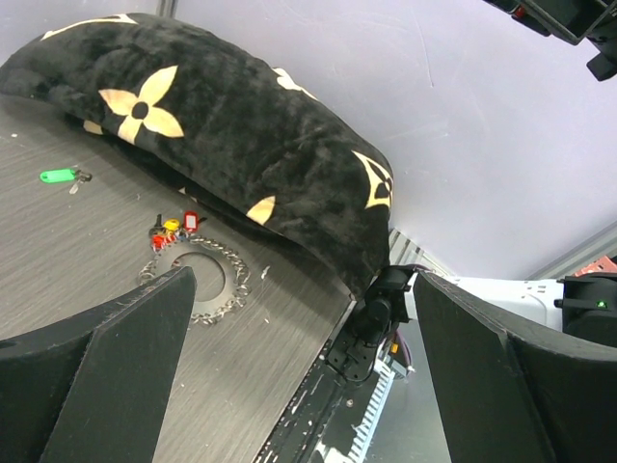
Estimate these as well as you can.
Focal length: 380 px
| distance from camera to point (546, 62) | 0.609 meters |
| point (131, 92) range from camera | 0.566 meters |
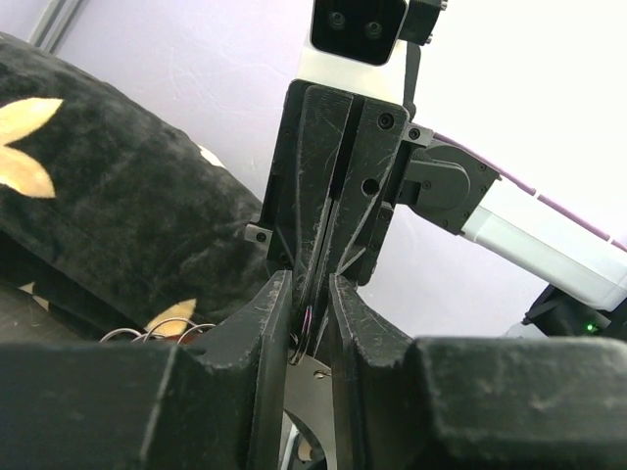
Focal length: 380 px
| distance from camera to point (387, 154) | 0.180 meters |
| point (285, 319) range from camera | 0.127 meters |
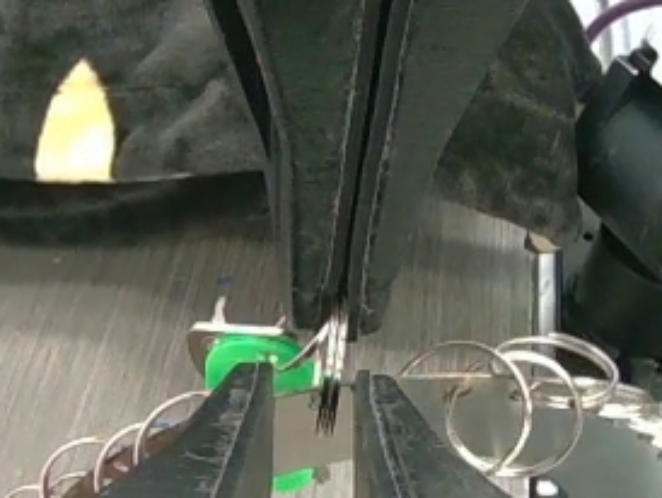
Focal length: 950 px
| distance from camera to point (590, 85) | 0.381 meters |
| point (208, 151) range from camera | 0.364 meters |
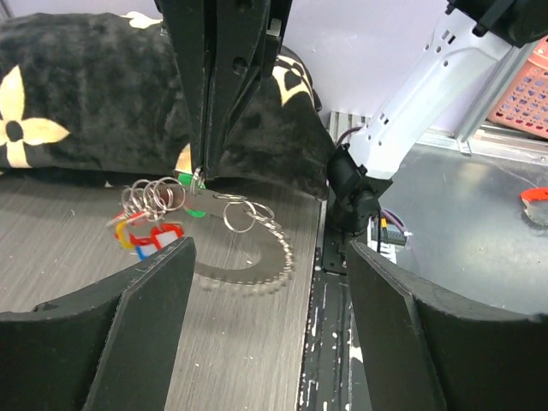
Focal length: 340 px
| distance from camera to point (119, 102) | 0.453 meters |
| point (93, 61) range from camera | 0.450 meters |
